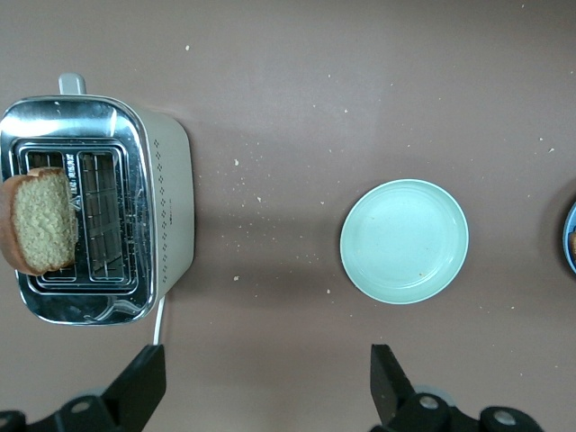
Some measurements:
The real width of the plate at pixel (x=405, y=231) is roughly 198 millimetres.
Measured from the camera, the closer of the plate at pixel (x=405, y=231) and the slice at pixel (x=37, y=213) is the slice.
